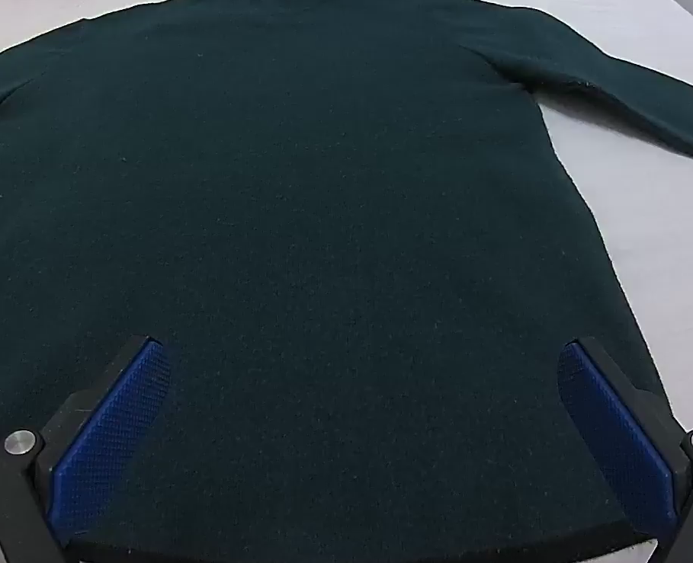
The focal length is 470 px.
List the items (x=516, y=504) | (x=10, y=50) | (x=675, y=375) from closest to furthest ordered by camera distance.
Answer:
(x=516, y=504) < (x=675, y=375) < (x=10, y=50)

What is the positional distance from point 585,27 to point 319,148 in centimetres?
37.6

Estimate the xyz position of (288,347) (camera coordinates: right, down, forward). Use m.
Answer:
(-0.028, 0.032, 0.227)

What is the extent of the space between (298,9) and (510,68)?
22.1 centimetres

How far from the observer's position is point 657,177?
308 mm

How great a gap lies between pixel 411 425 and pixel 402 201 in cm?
13.4

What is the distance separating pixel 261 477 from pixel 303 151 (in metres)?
0.202

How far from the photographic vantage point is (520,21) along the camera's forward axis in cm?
40.3

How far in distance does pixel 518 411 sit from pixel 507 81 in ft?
0.899

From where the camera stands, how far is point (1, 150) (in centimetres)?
30.1

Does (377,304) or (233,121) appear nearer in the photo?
(377,304)

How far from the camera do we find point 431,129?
315 millimetres

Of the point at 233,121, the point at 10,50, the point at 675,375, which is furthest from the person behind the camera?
the point at 10,50

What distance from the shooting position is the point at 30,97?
1.109 feet

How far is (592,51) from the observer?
1.290 ft

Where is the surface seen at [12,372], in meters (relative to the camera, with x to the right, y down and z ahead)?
(-0.181, 0.056, 0.209)

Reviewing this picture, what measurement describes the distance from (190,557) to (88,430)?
135 mm

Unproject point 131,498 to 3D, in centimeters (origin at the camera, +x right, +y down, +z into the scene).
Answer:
(-9.6, 10.1, 18.3)

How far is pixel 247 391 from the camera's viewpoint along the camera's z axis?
214 millimetres

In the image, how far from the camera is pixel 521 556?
17.4 cm

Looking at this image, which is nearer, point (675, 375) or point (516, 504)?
point (516, 504)

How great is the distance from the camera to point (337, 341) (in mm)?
229

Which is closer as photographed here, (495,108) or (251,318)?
(251,318)
